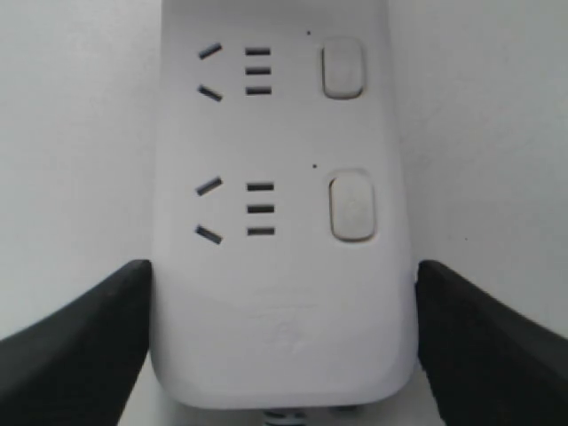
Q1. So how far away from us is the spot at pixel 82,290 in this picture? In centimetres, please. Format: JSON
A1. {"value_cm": 14.0}

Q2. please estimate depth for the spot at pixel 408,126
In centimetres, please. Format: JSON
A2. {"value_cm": 15.5}

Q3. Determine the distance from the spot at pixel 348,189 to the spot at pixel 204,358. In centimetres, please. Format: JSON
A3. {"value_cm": 5.7}

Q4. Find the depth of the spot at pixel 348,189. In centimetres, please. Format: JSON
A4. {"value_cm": 11.8}

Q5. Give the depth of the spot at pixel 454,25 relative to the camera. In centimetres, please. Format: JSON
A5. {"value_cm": 16.5}

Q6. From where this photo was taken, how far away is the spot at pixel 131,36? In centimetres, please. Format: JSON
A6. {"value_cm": 16.0}

